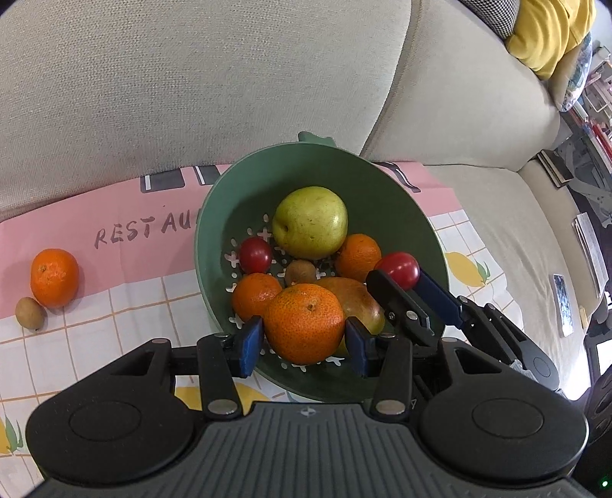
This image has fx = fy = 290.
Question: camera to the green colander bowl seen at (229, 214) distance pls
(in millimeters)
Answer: Roughly 211 mm from the viewpoint.

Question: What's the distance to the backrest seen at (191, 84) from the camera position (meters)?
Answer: Estimated at 0.208 m.

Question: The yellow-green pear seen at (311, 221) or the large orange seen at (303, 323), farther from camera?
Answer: My answer is the yellow-green pear.

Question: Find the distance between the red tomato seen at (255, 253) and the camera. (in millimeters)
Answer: 225 mm or so.

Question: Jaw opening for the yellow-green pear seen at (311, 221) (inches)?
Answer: Close to 2.5 in.

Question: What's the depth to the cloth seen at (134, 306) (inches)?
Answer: It's about 7.5 in away.

